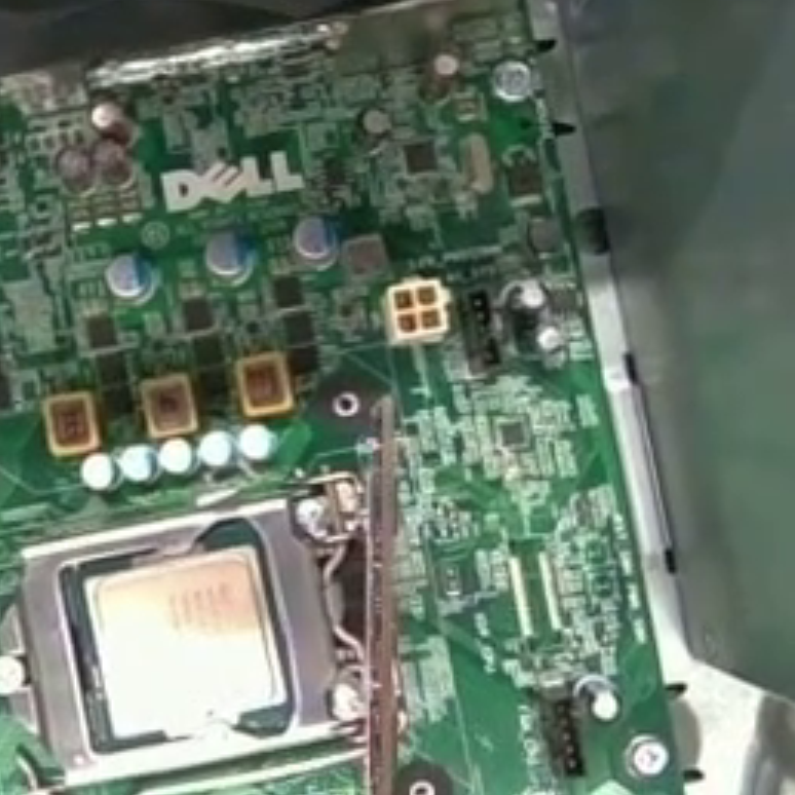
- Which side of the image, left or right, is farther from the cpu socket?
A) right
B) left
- A
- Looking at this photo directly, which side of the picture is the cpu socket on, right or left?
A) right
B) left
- B
